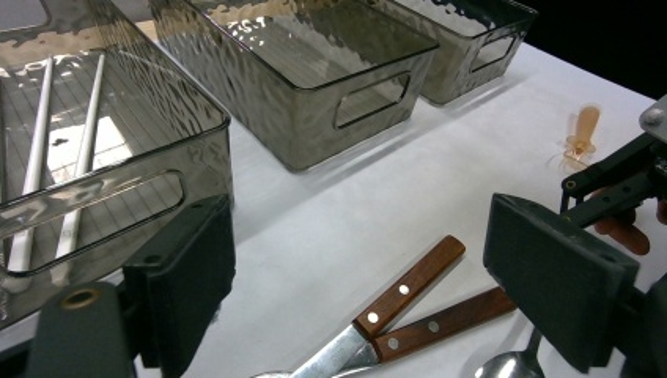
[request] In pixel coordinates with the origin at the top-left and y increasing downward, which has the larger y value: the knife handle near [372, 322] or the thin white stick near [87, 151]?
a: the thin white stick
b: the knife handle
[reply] b
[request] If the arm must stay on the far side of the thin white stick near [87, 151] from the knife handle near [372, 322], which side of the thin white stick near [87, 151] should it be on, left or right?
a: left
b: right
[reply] a
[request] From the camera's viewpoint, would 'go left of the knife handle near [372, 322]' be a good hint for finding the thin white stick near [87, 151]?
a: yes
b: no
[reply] a
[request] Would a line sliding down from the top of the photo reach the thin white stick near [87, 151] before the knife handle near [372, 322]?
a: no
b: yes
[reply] b
